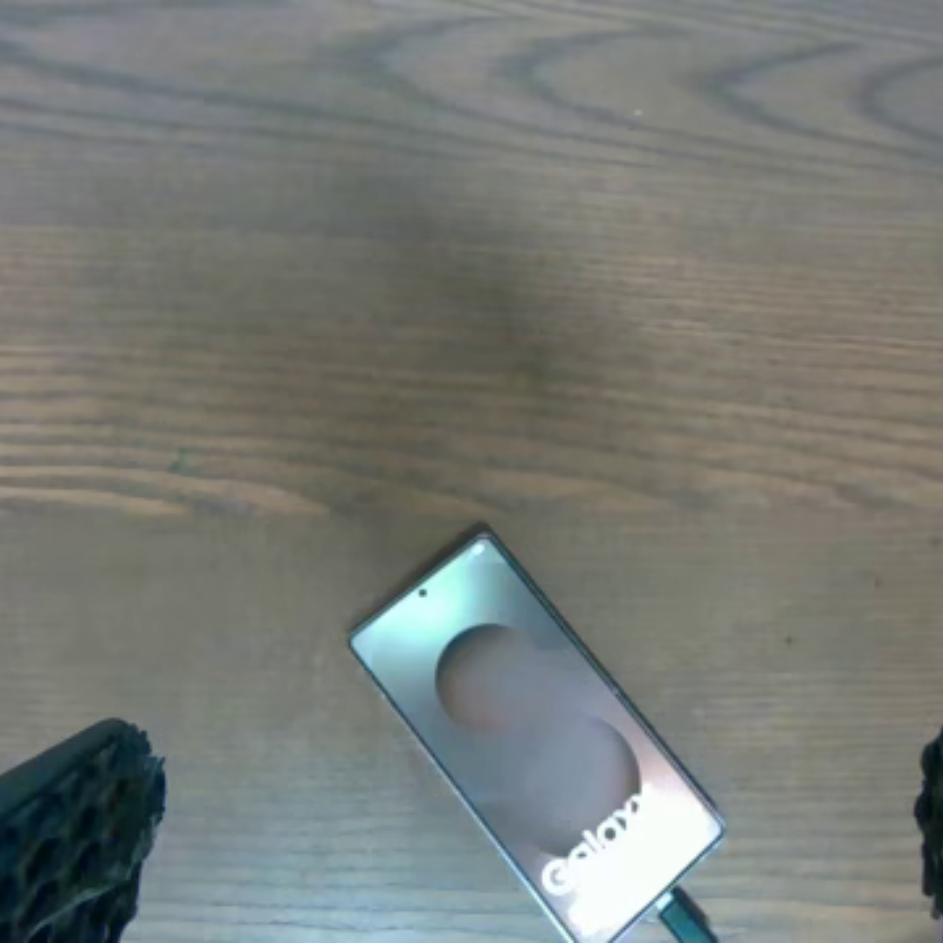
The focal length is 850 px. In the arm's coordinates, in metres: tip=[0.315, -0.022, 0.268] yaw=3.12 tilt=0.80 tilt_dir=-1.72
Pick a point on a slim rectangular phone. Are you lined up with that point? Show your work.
Slim rectangular phone: at (538, 734)
Where the gripper would land, going straight down: (453, 772)
Error right in the image ≈ 0.034 m
Error up in the image ≈ 0.015 m
Image right, in the arm's axes = (cos(yaw), sin(yaw)) = (cos(3.12), sin(3.12)) = (-1.000, 0.022)
Image up, in the arm's axes = (-sin(yaw), cos(yaw)) = (-0.022, -1.000)
Move = error right * image right + error up * image up = 0.034 * (-1.000, 0.022) + 0.015 * (-0.022, -1.000) = (-0.034, -0.014) m
Goal = tip + move = (0.315, -0.022) + (-0.034, -0.014) = (0.281, -0.036) m
Length of the move = sqrt((-0.034)^2 + (-0.014)^2) = 0.037 m
Lined up (within 0.02 m)? 0.037 >= 0.02, so no
